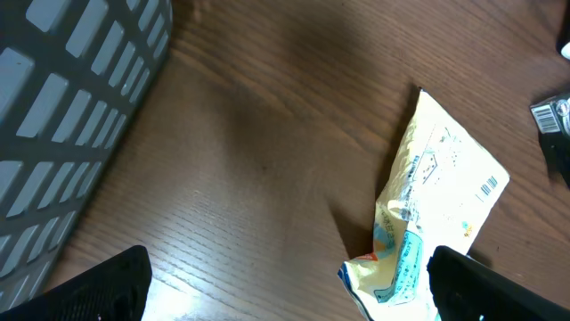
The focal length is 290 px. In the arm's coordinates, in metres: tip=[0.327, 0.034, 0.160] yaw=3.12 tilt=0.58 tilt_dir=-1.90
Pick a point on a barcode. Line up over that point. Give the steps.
Barcode: pixel (543, 114)
Going straight down, the gripper lands at: (249, 214)
Offset right in the picture ≈ 0.317 m
Offset up in the picture ≈ 0.106 m
Picture right, in the arm's axes = (cos(yaw), sin(yaw)) = (cos(3.12), sin(3.12)) = (-1.000, 0.022)
Picture up, in the arm's axes = (-sin(yaw), cos(yaw)) = (-0.022, -1.000)
Move = offset right * picture right + offset up * picture up = 0.317 * (-1.000, 0.022) + 0.106 * (-0.022, -1.000) = (-0.319, -0.099) m
New position = tip + move = (0.327, 0.034) + (-0.319, -0.099) = (0.008, -0.065) m
Distance to move = sqrt((-0.319)^2 + (-0.099)^2) = 0.334 m
Lined up already (within 0.02 m)? 0.334 >= 0.02, so no
